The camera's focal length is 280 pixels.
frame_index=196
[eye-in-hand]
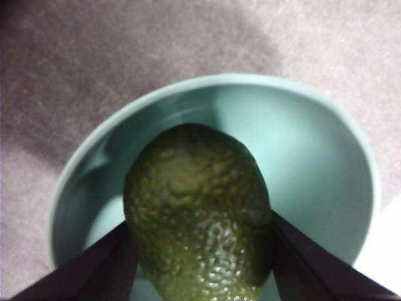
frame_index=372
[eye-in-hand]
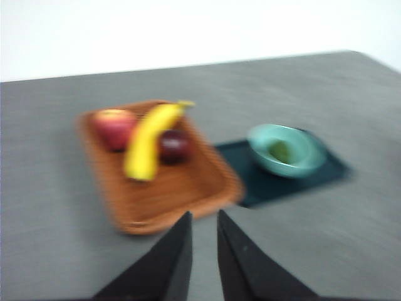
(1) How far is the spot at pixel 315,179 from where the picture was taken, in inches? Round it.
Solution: 22 inches
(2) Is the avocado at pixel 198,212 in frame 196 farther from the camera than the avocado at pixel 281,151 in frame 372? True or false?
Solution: false
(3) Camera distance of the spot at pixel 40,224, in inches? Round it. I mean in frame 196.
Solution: 6 inches
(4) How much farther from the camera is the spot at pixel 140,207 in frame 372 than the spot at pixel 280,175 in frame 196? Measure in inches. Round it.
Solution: 12 inches
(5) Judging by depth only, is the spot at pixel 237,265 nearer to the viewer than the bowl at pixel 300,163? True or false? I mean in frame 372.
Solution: true
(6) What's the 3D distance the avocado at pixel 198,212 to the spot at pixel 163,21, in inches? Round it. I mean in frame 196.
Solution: 3 inches
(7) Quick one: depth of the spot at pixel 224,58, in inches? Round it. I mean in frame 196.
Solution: 5 inches
